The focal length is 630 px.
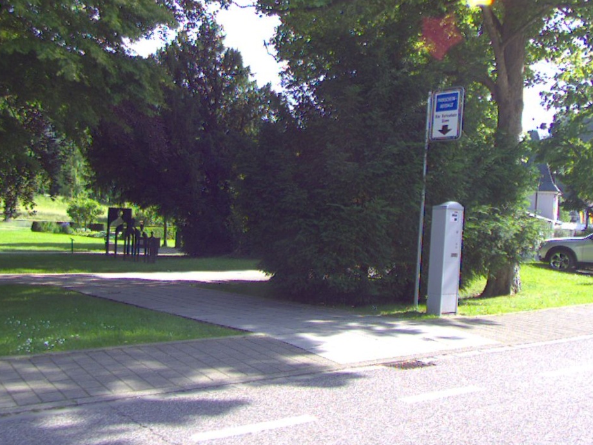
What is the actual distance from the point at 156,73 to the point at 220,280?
6.30 meters

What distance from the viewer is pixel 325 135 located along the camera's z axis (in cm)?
1126

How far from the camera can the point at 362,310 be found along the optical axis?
10250mm

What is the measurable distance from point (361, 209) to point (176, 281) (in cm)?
581

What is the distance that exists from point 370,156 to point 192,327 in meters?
4.54

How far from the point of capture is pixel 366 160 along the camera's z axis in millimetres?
10719

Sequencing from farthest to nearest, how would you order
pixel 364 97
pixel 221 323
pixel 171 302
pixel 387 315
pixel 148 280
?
1. pixel 148 280
2. pixel 364 97
3. pixel 171 302
4. pixel 387 315
5. pixel 221 323

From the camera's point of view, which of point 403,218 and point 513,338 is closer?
point 513,338

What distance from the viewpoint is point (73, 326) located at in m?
7.38

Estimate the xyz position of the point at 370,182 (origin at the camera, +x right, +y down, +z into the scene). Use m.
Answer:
(1.19, -0.65, 10.83)

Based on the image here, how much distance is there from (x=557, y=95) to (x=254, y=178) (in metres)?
67.8

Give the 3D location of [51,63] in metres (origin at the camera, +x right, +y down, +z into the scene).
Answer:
(-3.02, -1.89, 7.48)

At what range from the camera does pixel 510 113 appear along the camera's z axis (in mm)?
15901

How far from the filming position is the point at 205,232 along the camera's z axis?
31.4 metres

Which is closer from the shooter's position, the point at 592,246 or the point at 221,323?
the point at 221,323

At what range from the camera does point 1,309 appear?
28.7 ft

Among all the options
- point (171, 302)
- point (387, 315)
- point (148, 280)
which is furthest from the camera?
point (148, 280)

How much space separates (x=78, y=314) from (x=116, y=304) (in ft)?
4.52

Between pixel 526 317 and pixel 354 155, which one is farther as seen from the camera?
pixel 354 155

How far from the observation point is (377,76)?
442 inches

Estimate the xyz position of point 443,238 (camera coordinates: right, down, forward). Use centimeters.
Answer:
(230, 24, 1058)

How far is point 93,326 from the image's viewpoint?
291 inches

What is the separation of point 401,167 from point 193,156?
1963 cm
